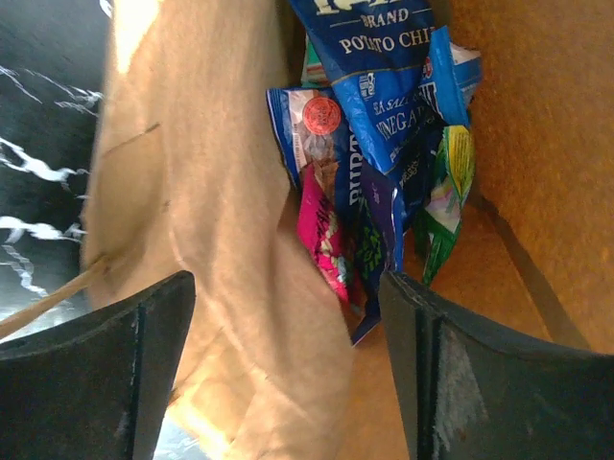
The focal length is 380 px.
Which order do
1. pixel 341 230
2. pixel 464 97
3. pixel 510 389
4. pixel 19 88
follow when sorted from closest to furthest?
pixel 510 389 < pixel 19 88 < pixel 464 97 < pixel 341 230

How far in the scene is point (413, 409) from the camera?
0.11 m

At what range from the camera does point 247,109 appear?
256mm

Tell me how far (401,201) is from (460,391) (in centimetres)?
15.2

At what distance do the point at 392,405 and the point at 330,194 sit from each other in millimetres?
180

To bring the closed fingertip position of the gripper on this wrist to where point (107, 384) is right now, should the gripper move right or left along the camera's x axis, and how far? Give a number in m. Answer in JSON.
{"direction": "left", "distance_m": 0.035}

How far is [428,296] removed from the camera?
0.11 meters

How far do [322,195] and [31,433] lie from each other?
0.27 meters

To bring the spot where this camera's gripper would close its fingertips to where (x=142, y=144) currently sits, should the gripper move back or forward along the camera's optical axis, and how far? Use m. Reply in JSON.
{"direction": "forward", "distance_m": 0.057}

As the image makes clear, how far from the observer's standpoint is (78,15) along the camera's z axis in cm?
21.3

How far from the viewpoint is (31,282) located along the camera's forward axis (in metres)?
0.20

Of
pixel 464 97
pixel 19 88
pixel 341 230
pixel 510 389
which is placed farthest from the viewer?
pixel 341 230

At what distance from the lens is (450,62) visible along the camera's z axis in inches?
9.45

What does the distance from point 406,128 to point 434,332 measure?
0.24m

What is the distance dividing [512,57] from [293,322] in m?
0.23

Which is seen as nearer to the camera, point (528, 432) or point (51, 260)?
point (528, 432)

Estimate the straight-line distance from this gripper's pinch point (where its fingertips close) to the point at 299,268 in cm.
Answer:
13.3

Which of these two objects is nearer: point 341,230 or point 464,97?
point 464,97

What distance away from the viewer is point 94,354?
75mm

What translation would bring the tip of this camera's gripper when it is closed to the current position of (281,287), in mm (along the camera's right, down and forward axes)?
(-10, 21, 116)

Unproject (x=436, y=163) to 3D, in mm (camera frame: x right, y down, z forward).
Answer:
(90, -49, 265)

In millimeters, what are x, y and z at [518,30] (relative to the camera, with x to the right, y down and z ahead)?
(134, -129, 236)

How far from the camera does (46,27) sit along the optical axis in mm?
203

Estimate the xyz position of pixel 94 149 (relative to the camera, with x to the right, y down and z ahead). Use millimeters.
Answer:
(-127, -50, 223)

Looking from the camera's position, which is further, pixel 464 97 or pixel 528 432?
pixel 464 97

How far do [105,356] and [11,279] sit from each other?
6.54 inches

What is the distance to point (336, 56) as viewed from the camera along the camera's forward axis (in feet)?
0.78
